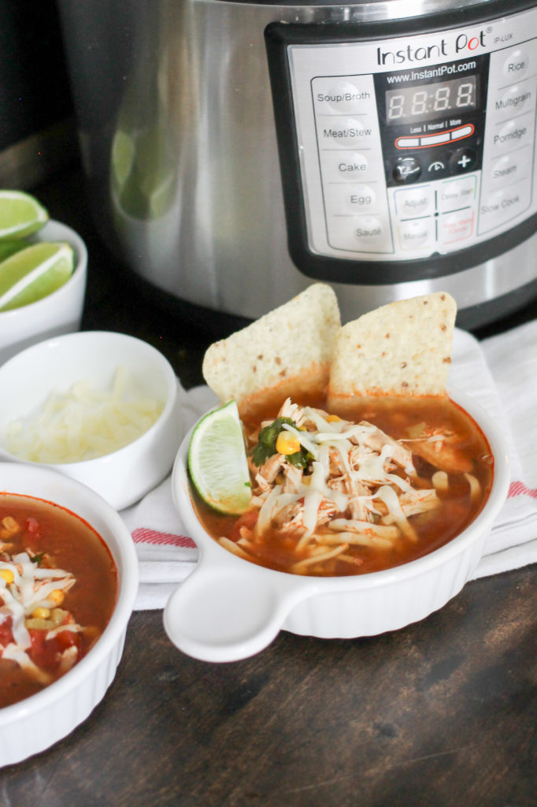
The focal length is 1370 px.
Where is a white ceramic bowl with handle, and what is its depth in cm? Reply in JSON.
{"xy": [316, 604], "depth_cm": 59.8}
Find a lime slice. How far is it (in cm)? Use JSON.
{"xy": [221, 461], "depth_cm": 65.0}
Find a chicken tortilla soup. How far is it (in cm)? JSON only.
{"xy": [356, 485], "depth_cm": 63.4}
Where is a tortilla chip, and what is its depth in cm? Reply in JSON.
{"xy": [276, 353], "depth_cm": 70.3}
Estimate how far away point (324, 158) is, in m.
0.681
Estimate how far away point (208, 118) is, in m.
0.689
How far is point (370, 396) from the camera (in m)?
0.703
